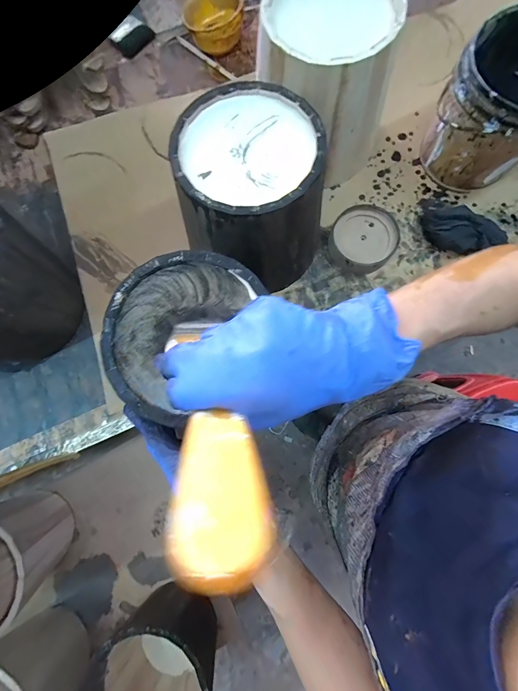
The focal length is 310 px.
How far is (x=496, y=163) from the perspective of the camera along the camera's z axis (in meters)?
0.452

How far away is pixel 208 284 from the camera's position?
326 millimetres

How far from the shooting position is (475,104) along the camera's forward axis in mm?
400

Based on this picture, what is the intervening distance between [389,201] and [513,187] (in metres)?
0.211

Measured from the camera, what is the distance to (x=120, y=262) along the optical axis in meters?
0.529

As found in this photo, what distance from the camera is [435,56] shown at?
58.9 centimetres

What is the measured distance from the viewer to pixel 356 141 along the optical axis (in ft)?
1.570

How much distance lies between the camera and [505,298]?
0.719ft

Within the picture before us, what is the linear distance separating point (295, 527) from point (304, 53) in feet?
4.144

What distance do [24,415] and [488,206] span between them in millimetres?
840

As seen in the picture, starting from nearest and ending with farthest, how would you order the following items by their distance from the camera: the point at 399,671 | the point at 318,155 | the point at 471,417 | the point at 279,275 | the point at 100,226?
the point at 399,671 → the point at 471,417 → the point at 318,155 → the point at 279,275 → the point at 100,226

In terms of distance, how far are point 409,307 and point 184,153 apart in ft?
1.014

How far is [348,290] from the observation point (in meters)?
0.516

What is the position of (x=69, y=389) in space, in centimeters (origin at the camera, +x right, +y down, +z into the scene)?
(-30.3, 6.8, 49.7)

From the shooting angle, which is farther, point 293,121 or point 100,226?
point 100,226

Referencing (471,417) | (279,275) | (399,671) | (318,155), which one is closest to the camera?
(399,671)

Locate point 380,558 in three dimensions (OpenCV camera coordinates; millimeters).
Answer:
(81, 141, 217)

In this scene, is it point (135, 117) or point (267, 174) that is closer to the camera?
point (267, 174)

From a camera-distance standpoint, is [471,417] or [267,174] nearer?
[471,417]

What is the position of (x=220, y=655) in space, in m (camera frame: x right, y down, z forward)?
(-0.129, 1.019, 1.088)

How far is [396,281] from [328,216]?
6.55 inches

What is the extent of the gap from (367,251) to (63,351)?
52.8 cm

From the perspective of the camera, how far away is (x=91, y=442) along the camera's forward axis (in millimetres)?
484
